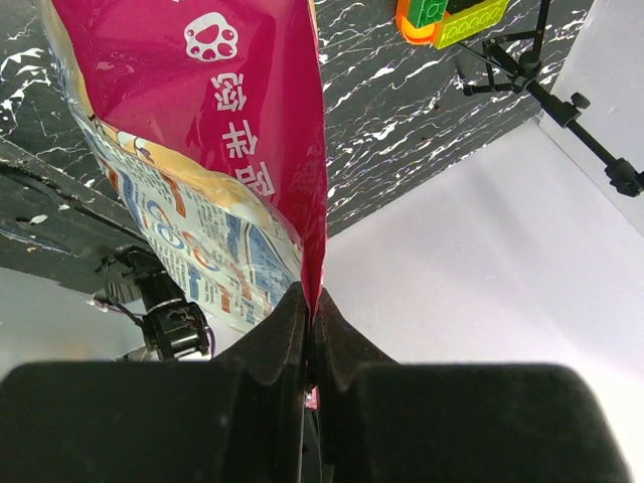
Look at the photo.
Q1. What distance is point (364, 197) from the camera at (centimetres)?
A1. 76.6 cm.

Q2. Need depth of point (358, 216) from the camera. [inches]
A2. 32.6 in from the camera.

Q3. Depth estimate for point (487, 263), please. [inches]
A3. About 31.2 in from the camera.

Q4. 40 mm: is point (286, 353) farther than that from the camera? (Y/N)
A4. Y

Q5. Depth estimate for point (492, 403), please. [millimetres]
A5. 32 mm or so.

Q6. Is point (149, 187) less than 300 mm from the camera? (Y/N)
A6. Y

